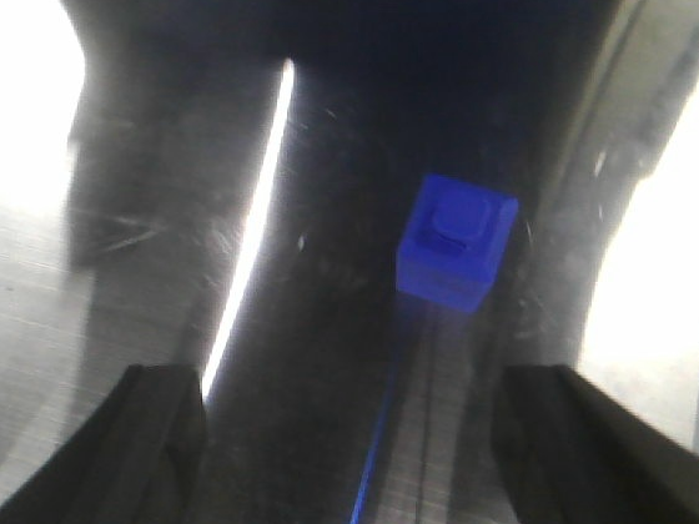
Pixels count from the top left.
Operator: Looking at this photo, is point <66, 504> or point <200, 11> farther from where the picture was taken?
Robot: Point <200, 11>.
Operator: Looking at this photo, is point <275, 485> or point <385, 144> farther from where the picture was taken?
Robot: Point <385, 144>.
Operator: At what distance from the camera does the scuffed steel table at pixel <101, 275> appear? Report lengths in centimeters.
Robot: Approx. 35.7 cm.
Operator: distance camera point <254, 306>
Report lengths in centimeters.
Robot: Approx. 34.9 cm.
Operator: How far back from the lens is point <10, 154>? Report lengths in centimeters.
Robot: Approx. 38.6 cm.
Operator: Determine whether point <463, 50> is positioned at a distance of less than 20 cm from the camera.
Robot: No.
